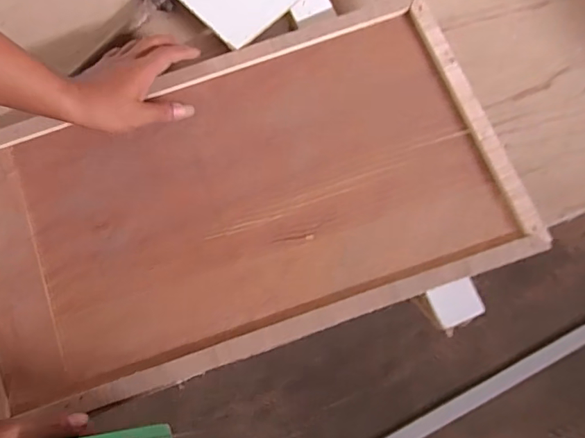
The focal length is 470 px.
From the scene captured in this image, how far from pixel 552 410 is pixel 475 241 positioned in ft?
3.278

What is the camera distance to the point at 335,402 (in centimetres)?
124.0

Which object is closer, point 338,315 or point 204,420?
point 338,315

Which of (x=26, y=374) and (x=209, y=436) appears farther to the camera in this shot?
(x=209, y=436)

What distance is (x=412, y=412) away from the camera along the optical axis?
1.243m

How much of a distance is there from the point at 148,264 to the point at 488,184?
39.4 centimetres

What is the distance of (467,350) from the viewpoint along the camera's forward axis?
1.298 meters

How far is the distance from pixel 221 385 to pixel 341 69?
918mm

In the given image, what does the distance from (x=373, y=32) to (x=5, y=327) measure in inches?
21.69

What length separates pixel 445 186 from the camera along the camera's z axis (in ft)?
1.845

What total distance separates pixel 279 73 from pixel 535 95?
0.344m

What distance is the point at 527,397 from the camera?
1.307 m

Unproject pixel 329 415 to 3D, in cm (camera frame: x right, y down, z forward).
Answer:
(8.6, 49.6, 122.4)

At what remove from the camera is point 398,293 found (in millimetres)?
531

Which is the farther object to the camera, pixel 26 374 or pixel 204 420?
pixel 204 420

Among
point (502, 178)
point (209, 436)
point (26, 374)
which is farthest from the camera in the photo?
point (209, 436)

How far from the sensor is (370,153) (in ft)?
1.847

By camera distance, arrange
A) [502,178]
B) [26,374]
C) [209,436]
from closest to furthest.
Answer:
[26,374] → [502,178] → [209,436]

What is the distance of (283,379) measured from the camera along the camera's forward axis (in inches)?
49.24

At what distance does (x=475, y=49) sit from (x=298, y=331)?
1.468 ft

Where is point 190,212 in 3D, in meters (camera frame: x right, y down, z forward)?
(-0.120, -0.007, 0.531)

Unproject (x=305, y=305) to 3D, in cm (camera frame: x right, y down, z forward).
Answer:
(1.1, 9.4, 52.3)

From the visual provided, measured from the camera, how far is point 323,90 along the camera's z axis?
567mm
